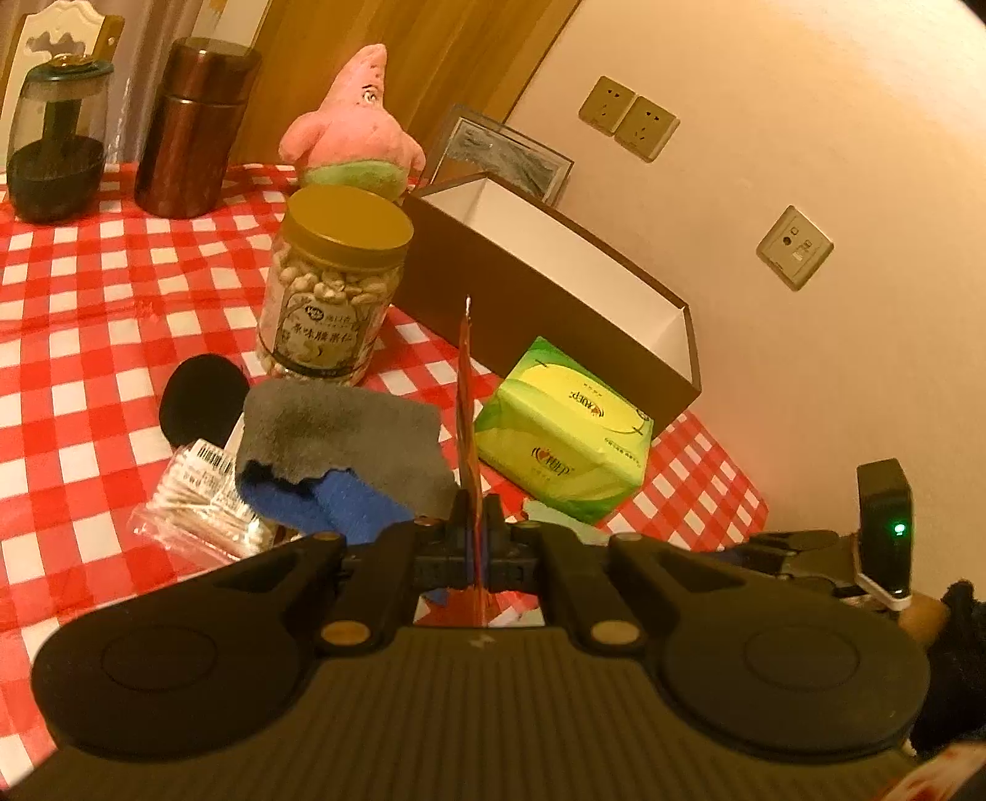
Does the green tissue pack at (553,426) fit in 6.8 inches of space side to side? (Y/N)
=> Y
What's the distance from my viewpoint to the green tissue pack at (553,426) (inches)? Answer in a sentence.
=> The distance between the lens and the green tissue pack at (553,426) is 13.0 inches.
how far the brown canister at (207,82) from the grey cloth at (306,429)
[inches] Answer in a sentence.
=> The straight-line distance between the brown canister at (207,82) and the grey cloth at (306,429) is 14.5 inches.
